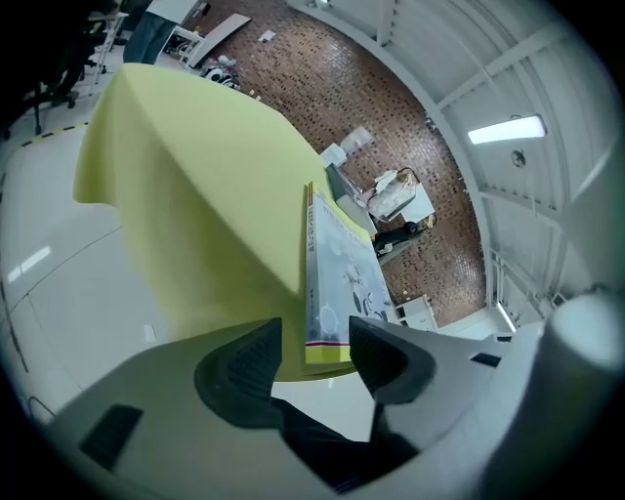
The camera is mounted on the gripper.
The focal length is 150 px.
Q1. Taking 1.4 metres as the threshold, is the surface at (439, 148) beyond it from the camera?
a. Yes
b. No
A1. a

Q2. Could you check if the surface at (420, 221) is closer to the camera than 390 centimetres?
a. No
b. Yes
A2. b

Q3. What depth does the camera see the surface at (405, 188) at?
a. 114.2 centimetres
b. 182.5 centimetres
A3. b

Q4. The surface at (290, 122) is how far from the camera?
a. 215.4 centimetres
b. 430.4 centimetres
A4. a

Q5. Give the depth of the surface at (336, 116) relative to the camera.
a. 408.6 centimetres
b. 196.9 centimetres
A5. b

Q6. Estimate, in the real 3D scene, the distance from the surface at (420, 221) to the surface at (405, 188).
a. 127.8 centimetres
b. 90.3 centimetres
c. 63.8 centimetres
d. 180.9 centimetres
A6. c

